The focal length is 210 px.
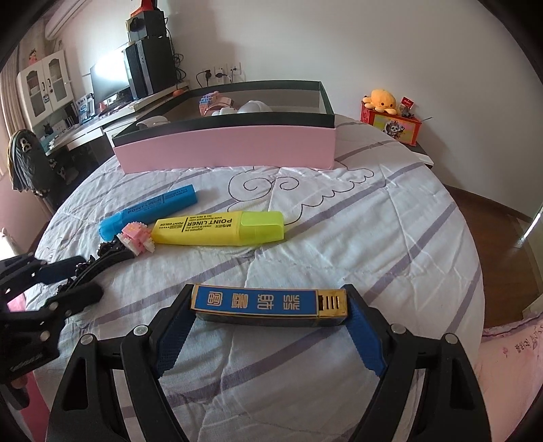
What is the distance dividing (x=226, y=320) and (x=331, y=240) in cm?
8.4

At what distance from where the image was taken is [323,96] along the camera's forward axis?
0.823ft

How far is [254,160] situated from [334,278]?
0.144 metres

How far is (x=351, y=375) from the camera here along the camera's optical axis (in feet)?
0.259

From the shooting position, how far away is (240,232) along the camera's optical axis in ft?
0.438

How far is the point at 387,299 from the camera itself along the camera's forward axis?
0.339 ft

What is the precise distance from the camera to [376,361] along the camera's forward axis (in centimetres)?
6.1

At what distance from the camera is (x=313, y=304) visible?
0.093 m

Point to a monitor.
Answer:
(108, 82)

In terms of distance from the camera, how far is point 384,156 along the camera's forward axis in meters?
0.209

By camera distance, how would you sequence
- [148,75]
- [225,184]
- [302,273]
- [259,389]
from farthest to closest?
[148,75] → [225,184] → [302,273] → [259,389]

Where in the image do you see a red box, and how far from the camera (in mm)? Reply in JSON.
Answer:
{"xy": [375, 120], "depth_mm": 863}

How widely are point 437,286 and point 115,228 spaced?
0.255m

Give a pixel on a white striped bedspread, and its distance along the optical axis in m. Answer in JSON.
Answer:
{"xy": [356, 217], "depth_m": 0.149}

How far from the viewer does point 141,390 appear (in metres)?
0.040

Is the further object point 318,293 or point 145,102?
point 145,102

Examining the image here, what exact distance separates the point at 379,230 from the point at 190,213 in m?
0.151

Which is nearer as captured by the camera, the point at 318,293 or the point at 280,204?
the point at 318,293

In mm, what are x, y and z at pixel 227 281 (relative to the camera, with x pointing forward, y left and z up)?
(124, 24, -29)

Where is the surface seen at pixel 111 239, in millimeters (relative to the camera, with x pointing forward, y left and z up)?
(151, 142, -6)
